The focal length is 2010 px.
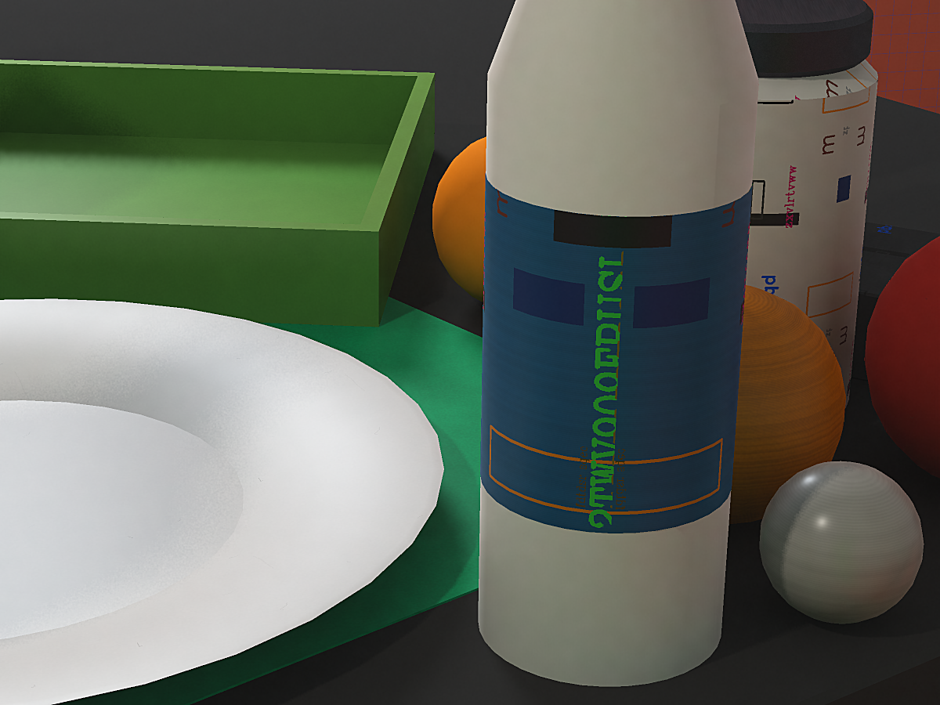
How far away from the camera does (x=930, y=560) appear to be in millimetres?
530

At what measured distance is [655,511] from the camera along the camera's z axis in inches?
17.85

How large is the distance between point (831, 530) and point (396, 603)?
0.109 m

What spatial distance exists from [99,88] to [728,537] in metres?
0.443

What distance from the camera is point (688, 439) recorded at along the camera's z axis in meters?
0.450

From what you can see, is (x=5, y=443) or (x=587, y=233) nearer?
(x=587, y=233)

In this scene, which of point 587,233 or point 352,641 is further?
point 352,641

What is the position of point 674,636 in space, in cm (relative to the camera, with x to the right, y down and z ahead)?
(4.8, 6.6, 46.9)

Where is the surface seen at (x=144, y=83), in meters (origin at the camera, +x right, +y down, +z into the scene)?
(-0.142, -0.118, 0.877)

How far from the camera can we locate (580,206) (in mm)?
427

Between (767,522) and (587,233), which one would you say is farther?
(767,522)

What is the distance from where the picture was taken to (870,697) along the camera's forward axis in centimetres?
47.6

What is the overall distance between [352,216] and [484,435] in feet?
1.069

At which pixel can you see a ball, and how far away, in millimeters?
[841, 542], 476 millimeters

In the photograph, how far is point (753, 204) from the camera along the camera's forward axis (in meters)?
0.561

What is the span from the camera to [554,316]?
1.439ft

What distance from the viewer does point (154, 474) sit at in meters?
0.562

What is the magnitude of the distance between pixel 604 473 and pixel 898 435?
0.141 meters
